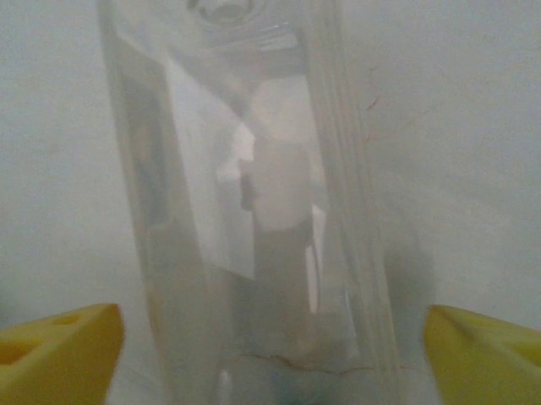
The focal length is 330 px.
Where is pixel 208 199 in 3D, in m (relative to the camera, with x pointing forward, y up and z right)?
(0.132, 0.001, -0.024)

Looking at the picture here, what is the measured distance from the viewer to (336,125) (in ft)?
0.410

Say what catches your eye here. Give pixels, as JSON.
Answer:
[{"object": "clear bottle", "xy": [254, 211]}]

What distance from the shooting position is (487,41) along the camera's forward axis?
11.8cm

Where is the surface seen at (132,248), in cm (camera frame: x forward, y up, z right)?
(14.0, -2.0, -5.8)

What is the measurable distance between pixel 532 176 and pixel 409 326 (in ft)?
0.228

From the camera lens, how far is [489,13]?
0.118 m

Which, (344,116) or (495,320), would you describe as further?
(344,116)

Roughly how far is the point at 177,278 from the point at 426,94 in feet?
0.393

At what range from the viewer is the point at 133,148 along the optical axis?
0.138 m

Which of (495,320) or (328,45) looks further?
(328,45)

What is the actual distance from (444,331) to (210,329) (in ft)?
0.281

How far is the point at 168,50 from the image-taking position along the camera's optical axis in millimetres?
136

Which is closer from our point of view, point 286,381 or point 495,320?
point 495,320

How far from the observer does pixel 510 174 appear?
0.386 feet

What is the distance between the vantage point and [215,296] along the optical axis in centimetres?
13.2

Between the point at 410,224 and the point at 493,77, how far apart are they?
60 mm

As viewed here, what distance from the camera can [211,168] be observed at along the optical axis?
131mm
